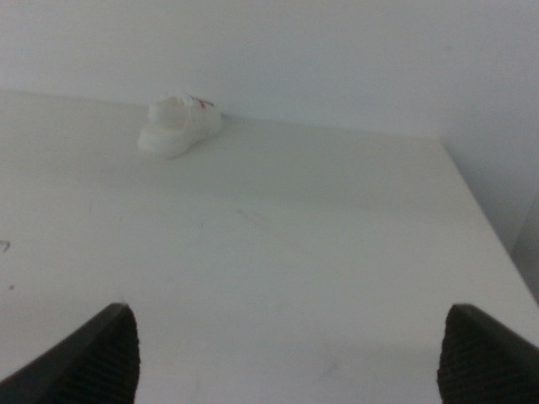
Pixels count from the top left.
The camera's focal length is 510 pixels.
How far forward of the tool tip is the shoe @ (184,117), along the tool axis? Use centimeters.
Answer: 42.4 cm.
Where is the shoe @ (184,117) left-right relative to the gripper fingers, and how far? Use centimeters.
Answer: That's 9.1 cm to the left.
